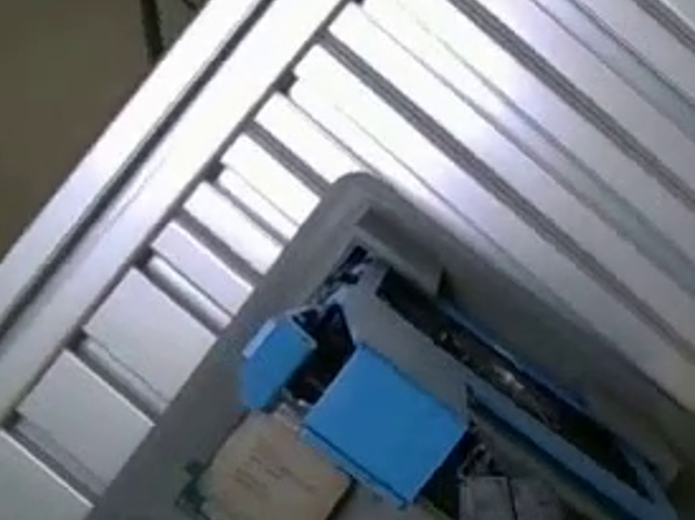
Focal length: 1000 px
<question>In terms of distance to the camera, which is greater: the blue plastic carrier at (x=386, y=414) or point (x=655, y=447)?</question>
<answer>My answer is point (x=655, y=447).</answer>
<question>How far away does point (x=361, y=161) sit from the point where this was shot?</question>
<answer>Around 34.6 centimetres.</answer>
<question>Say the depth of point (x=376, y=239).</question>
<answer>Maybe 30.5 centimetres.</answer>
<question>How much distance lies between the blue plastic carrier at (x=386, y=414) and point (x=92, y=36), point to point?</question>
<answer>Close to 113.2 centimetres.</answer>
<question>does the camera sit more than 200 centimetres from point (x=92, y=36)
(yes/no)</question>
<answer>no</answer>
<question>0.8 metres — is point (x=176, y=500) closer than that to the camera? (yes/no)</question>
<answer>yes</answer>
